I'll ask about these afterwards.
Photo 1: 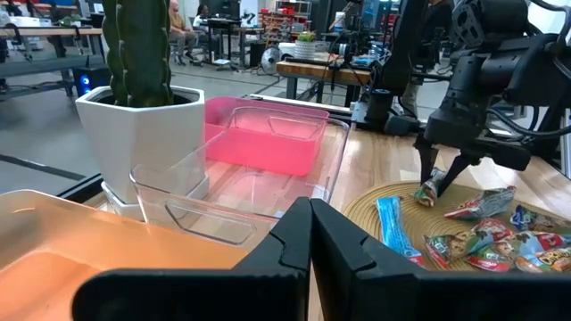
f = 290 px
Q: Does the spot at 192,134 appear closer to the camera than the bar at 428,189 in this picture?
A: yep
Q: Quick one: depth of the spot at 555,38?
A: 0.308 metres
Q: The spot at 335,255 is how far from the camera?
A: 0.070 metres
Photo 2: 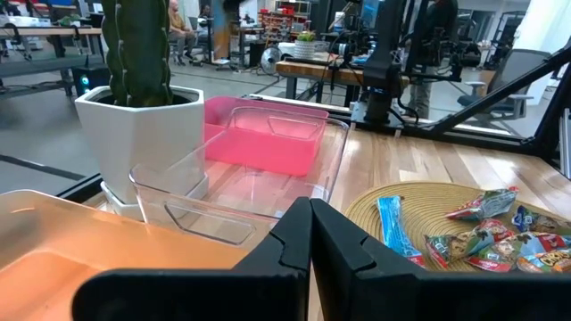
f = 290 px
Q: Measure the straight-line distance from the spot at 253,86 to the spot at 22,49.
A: 2.226 metres
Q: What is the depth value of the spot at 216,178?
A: 0.459 metres
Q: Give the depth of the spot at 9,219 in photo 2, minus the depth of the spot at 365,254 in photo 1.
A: 0.217 metres
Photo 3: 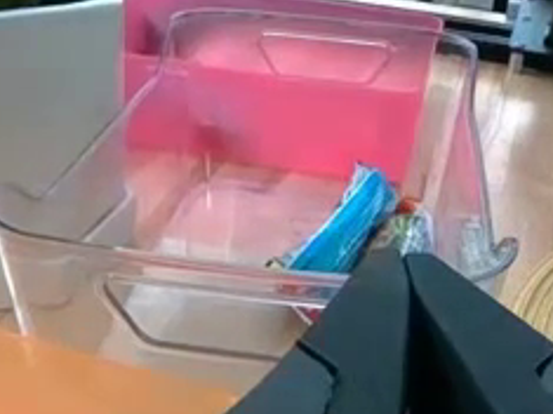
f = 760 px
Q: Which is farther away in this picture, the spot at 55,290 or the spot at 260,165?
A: the spot at 260,165
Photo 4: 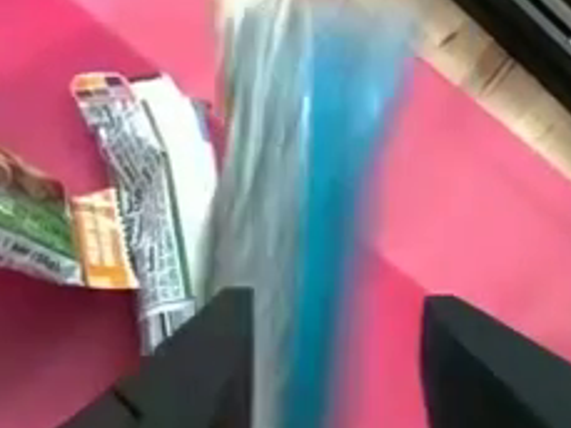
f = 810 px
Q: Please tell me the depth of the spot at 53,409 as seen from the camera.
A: 0.213 metres
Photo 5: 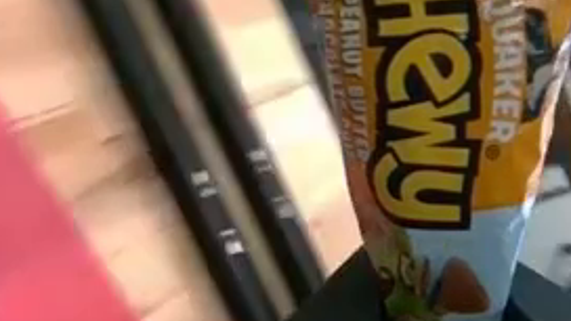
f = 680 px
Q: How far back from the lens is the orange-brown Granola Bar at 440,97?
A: 0.073 metres
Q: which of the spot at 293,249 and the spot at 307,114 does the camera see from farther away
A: the spot at 307,114
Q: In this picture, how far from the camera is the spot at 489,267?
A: 0.078 metres
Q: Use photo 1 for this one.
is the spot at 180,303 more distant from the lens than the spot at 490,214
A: nope
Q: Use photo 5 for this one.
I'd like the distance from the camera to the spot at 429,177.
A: 0.076 metres
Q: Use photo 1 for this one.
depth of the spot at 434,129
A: 0.370 metres
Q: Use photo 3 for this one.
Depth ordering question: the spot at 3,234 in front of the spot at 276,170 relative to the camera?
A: yep
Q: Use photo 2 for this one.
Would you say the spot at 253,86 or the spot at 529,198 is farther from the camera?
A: the spot at 253,86
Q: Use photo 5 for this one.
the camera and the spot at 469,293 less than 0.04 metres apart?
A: nope
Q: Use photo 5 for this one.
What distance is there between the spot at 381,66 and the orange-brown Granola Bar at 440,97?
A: 0.007 metres
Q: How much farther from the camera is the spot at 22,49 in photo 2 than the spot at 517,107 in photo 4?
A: 2.301 metres
